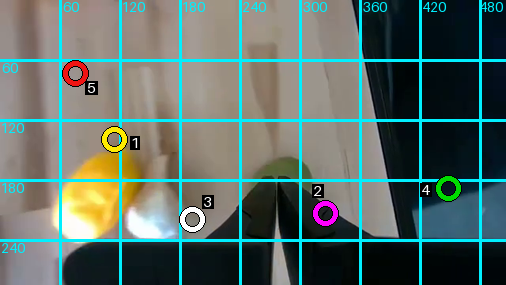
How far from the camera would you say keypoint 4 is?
11.3 in.
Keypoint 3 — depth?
8.9 in.
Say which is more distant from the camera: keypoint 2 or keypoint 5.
Keypoint 5.
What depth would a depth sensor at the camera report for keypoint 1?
8.6 in.
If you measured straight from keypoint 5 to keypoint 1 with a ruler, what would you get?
2.6 in.
